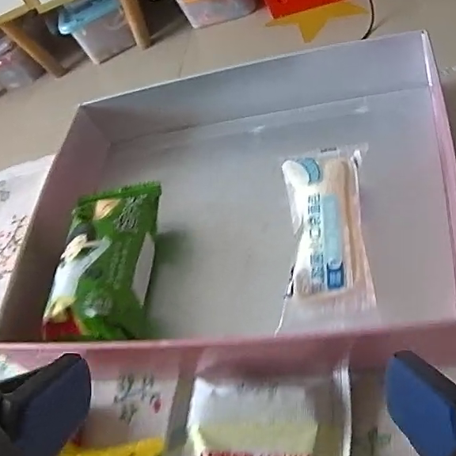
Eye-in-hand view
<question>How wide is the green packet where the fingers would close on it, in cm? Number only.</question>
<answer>5.3</answer>
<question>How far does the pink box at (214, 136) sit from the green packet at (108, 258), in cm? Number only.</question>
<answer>13.6</answer>
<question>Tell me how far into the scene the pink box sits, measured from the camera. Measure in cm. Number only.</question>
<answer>41.2</answer>
